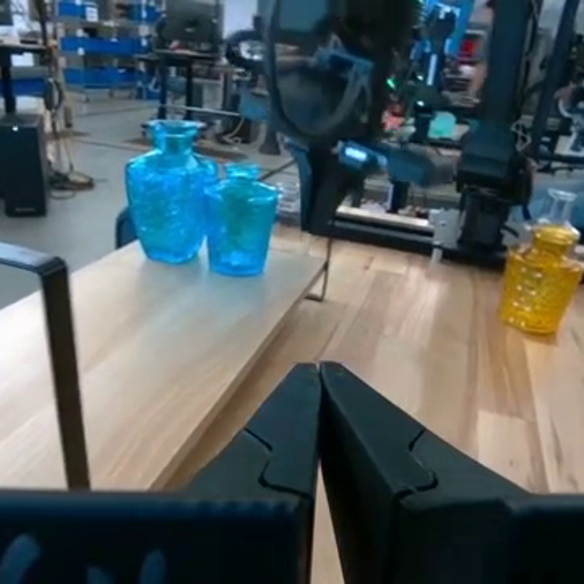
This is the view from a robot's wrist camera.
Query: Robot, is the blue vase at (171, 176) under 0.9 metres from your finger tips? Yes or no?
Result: yes
